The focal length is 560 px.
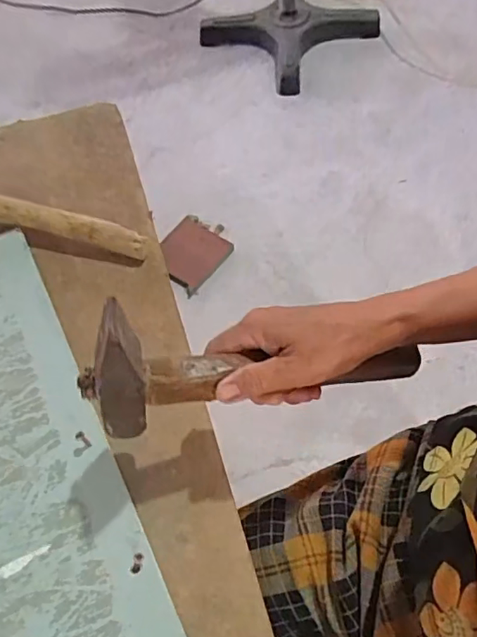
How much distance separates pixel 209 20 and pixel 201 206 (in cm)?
62.4

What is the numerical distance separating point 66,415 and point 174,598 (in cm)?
17.7

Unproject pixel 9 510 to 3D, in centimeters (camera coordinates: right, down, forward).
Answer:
(-18.0, 15.3, 42.0)

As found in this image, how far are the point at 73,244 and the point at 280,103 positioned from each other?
1.071m

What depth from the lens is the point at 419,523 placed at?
1.208 ft

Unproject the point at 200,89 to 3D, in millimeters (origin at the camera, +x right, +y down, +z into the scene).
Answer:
(-97, -569, 1539)

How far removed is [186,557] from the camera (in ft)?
1.326

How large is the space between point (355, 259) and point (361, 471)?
2.737ft

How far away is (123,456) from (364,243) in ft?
3.080

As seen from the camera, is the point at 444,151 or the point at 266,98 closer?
the point at 444,151

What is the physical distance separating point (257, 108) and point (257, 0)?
38.1cm

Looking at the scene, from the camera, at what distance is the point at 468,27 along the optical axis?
1.662 m

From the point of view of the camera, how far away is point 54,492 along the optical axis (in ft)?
1.403

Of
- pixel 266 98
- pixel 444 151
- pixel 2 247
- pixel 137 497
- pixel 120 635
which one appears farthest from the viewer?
pixel 266 98

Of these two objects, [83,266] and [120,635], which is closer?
[120,635]

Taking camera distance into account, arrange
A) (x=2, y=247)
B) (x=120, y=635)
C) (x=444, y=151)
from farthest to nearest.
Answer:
(x=444, y=151), (x=2, y=247), (x=120, y=635)

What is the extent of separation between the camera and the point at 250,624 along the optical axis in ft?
1.248

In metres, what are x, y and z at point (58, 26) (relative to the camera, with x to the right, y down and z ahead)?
(-0.506, -0.797, 1.718)

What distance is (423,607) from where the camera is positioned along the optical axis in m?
0.326

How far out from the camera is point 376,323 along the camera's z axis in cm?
37.1

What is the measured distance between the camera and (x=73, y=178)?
2.079 ft

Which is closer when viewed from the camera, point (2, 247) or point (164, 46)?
point (2, 247)

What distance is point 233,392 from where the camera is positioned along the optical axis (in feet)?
1.234
